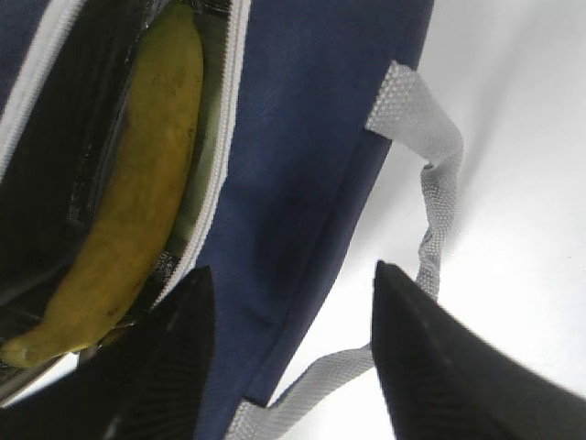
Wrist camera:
- Is 88 mm more than the distance from the fingertips to the yellow banana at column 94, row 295?
- No
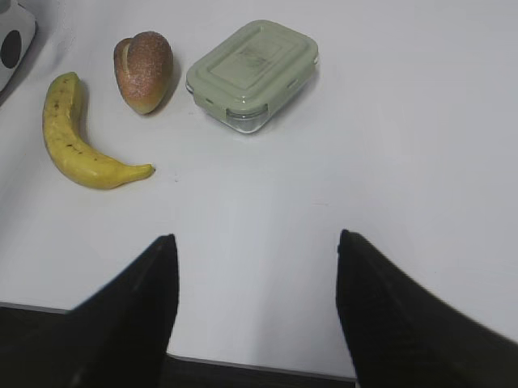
- Is 640 mm more than the distance from the fingertips to the yellow banana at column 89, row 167?
- Yes
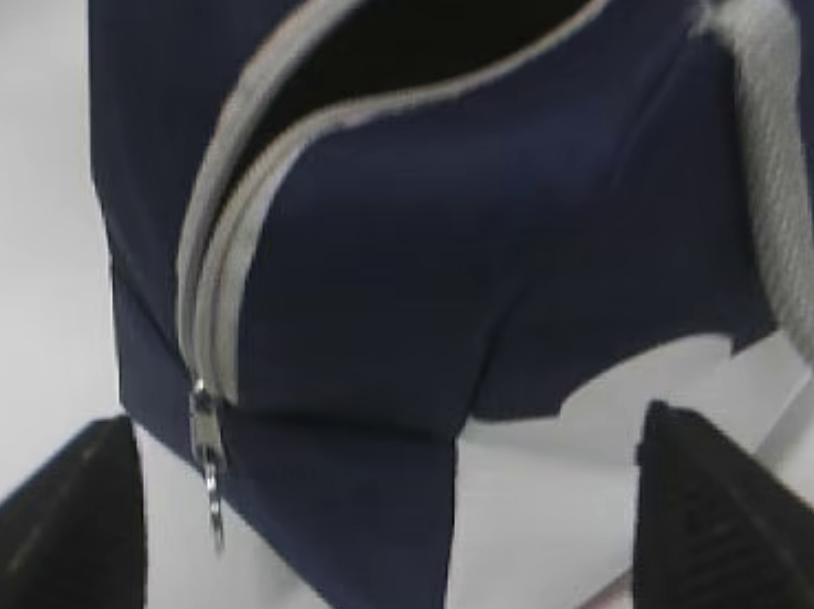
- Is 50 mm more than the distance from the fingertips to the bag at column 451, row 201?
- No
